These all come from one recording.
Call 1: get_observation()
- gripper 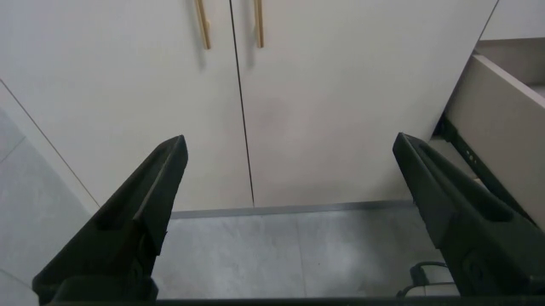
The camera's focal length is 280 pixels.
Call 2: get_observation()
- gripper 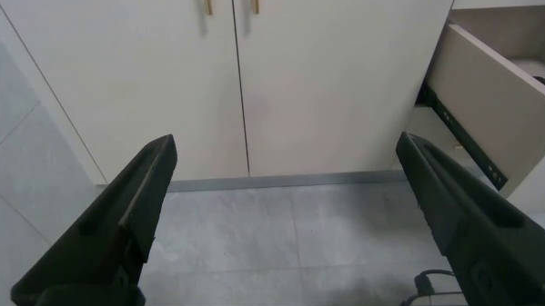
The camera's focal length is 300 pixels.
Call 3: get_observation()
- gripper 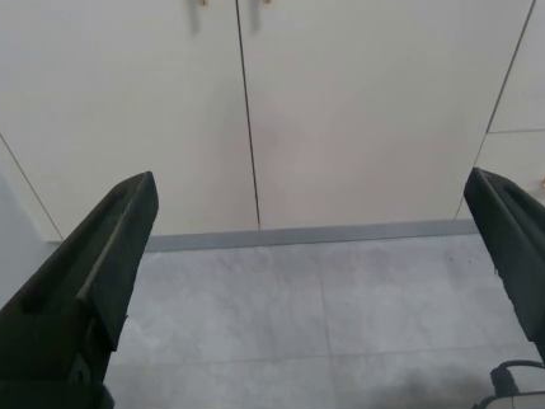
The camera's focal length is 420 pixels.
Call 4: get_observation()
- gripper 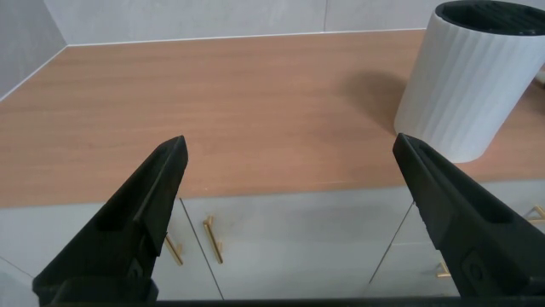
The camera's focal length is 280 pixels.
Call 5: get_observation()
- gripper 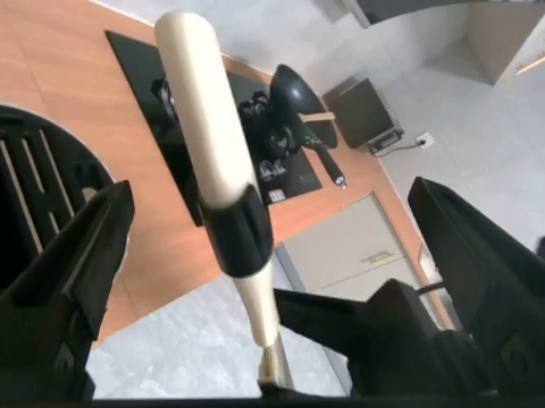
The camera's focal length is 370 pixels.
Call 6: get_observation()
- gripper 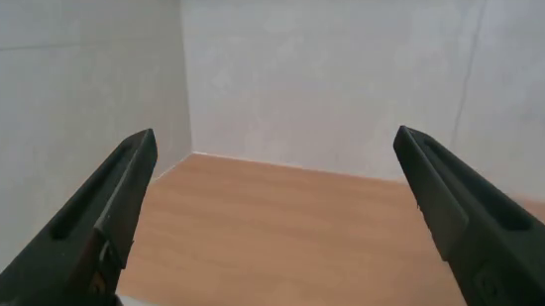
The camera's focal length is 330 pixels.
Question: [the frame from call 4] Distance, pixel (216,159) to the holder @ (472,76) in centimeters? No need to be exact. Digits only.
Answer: 37

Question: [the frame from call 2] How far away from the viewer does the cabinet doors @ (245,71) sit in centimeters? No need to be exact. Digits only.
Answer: 61

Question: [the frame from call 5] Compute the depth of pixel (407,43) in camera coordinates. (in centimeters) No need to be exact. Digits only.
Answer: 173

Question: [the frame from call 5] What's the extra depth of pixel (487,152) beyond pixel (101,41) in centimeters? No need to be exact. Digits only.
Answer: 145

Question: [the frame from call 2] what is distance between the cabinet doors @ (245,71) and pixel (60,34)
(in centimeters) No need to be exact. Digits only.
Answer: 34

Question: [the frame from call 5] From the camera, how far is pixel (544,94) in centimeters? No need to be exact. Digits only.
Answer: 195

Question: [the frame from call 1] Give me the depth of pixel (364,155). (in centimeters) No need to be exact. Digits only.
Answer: 62

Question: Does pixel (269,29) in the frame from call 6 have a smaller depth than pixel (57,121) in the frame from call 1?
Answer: Nope

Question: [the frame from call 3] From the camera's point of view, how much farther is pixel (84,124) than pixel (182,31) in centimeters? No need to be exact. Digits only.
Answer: 10

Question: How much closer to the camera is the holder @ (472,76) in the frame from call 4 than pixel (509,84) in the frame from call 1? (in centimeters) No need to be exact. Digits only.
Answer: 9

